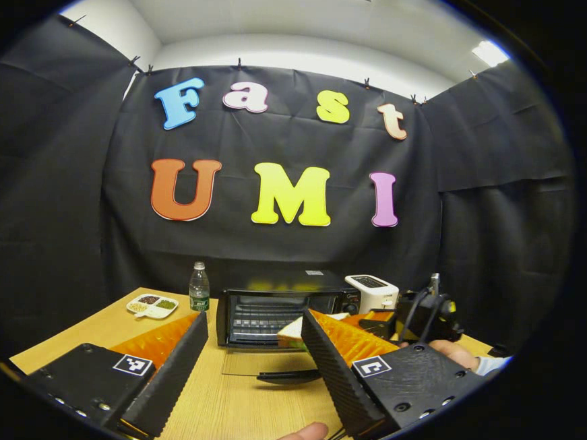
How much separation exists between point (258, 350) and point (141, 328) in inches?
12.16

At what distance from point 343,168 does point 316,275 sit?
23.32 inches

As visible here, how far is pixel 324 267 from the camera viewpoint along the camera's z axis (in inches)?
33.01

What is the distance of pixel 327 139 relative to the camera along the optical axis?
3.089 ft

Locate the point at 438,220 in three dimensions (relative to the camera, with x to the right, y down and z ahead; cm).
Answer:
(76.8, 0.1, 94.5)

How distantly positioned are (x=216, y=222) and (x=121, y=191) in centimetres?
45.7

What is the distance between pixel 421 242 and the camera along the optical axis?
926mm

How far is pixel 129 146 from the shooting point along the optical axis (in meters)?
0.697

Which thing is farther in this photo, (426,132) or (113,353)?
(426,132)

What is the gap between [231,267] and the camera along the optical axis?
0.768m

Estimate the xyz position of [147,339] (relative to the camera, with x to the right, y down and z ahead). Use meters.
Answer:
(-0.074, 0.073, 0.078)

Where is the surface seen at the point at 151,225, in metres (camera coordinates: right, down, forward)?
(-0.557, 0.023, 0.721)

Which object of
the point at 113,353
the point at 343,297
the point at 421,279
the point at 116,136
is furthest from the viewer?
the point at 421,279

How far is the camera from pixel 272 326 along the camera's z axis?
0.484 metres

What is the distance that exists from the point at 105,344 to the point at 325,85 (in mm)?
1511

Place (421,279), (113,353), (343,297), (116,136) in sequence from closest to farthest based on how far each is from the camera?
(113,353) < (343,297) < (116,136) < (421,279)

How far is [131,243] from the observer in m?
0.695

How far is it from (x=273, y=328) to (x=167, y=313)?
12.12 inches

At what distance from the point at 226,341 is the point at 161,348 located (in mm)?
394

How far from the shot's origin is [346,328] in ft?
0.369

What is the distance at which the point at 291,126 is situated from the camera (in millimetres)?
901

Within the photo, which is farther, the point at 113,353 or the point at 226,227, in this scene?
the point at 226,227

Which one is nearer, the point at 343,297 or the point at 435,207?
the point at 343,297
